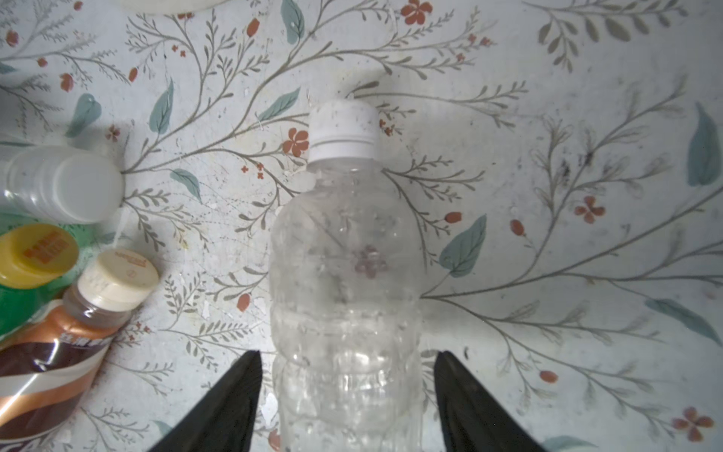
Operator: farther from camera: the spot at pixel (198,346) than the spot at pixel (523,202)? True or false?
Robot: true
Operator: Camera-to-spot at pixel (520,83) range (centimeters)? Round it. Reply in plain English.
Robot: Looks like 13cm.
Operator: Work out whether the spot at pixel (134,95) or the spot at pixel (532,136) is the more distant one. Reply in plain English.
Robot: Farther: the spot at pixel (134,95)
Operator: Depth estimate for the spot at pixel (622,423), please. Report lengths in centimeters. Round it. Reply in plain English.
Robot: The depth is 12cm.
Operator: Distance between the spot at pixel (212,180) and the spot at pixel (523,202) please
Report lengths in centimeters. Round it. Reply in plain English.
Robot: Approximately 17cm.
